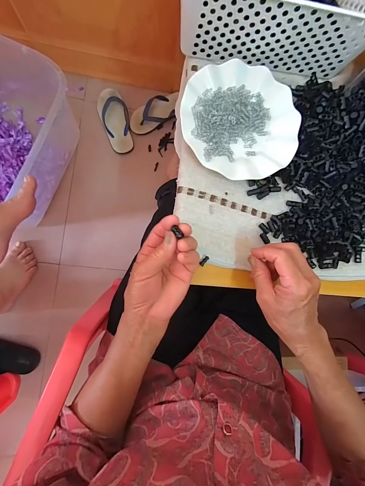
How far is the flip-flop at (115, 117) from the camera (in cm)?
83.7
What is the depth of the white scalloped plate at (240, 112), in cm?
36.2
